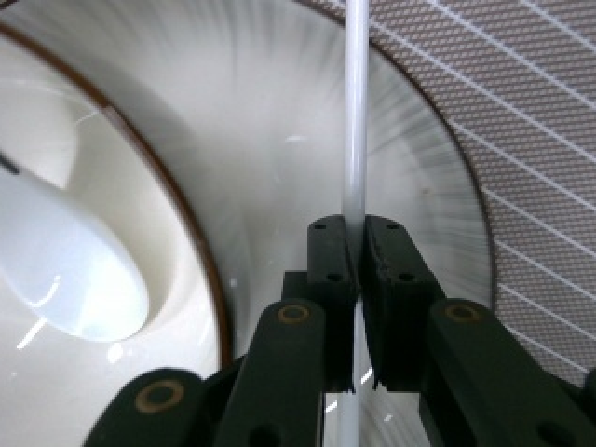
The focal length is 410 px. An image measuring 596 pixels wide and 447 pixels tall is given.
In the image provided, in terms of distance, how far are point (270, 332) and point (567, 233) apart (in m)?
0.117

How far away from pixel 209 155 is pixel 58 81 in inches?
1.86

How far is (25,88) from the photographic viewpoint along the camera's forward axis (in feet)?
0.397

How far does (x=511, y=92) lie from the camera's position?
0.120m

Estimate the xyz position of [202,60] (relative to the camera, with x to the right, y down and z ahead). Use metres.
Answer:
(-0.028, -0.048, 0.120)

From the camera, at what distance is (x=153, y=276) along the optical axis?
133 millimetres

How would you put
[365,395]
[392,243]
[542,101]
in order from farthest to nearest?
[365,395] > [542,101] > [392,243]

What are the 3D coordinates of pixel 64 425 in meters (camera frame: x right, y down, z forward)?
(-0.072, 0.063, 0.129)

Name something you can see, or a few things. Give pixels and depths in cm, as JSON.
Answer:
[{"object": "white spoon", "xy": [40, 252], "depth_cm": 12.2}, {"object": "stick", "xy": [354, 140], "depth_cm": 8.5}]

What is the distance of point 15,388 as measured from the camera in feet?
0.424

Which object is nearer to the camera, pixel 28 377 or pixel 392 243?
pixel 392 243

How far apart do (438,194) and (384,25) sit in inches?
2.18

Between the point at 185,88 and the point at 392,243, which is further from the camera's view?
the point at 185,88

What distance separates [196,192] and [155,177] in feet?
0.043

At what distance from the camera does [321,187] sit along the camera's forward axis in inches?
5.23

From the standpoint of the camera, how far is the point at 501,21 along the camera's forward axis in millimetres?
115

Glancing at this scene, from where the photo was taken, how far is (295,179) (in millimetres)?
132

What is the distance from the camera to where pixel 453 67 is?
0.395ft
